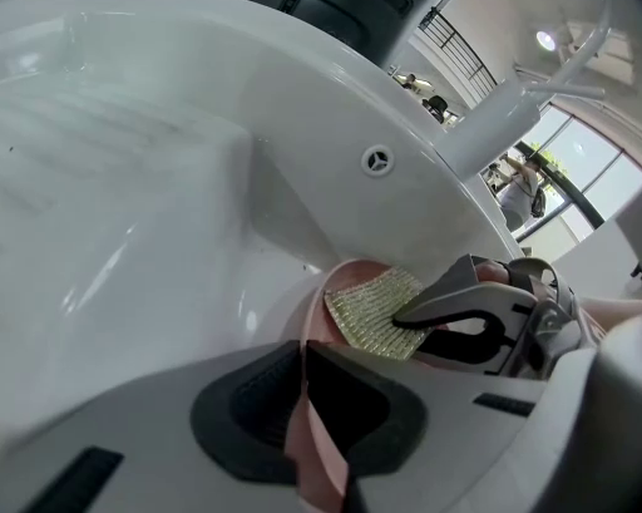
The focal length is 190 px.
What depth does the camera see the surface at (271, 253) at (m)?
approximately 0.171 m

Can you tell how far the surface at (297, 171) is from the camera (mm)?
approximately 147 mm

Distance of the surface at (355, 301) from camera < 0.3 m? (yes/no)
yes

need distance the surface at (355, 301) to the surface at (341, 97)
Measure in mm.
approximately 168 mm

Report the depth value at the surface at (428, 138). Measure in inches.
approximately 7.7 in

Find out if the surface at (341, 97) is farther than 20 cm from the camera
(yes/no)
no

